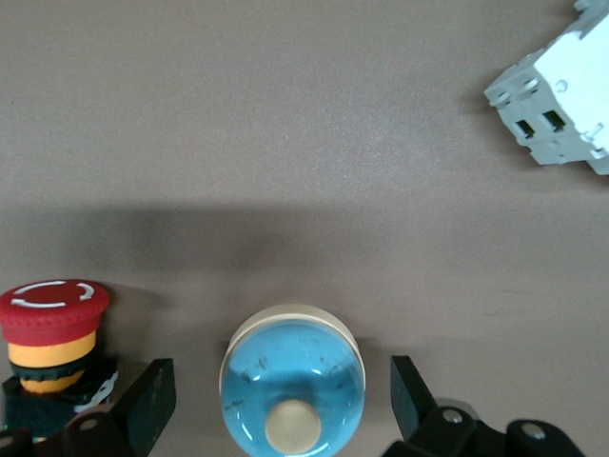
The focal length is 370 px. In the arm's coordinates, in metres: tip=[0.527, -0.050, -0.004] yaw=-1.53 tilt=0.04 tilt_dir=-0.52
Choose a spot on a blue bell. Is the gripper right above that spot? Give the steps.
Blue bell: pixel (292, 388)
Spot straight below the gripper: (282, 364)
Error right in the picture ≈ 0.004 m
Error up in the picture ≈ 0.005 m (measured parallel to the ground, though from here the point appears below the landing spot)
Picture right, in the arm's axes = (cos(yaw), sin(yaw)) = (cos(-1.53), sin(-1.53)) = (0.041, -0.999)
Picture up, in the arm's axes = (-sin(yaw), cos(yaw)) = (0.999, 0.041)
Move = error right × picture right + error up × picture up = 0.004 × (0.041, -0.999) + 0.005 × (0.999, 0.041) = (0.005, -0.004) m
Target = tip + move = (0.527, -0.050) + (0.005, -0.004) = (0.532, -0.054) m
Length of the move = √(0.005² + (-0.004)²) = 0.006 m
Lined up (within 0.02 m)? 0.006 < 0.02, so yes
